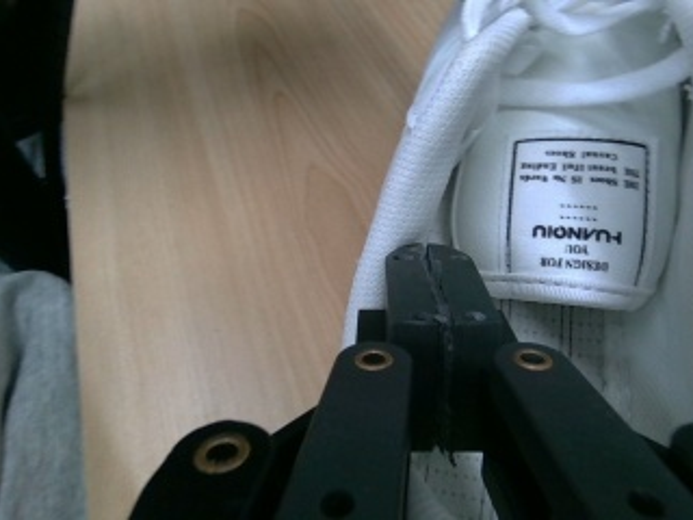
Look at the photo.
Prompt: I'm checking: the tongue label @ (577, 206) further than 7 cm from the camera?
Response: Yep.

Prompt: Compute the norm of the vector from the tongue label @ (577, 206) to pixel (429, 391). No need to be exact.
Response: Around 6 cm.

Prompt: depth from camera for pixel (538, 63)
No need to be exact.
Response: Around 12 cm.

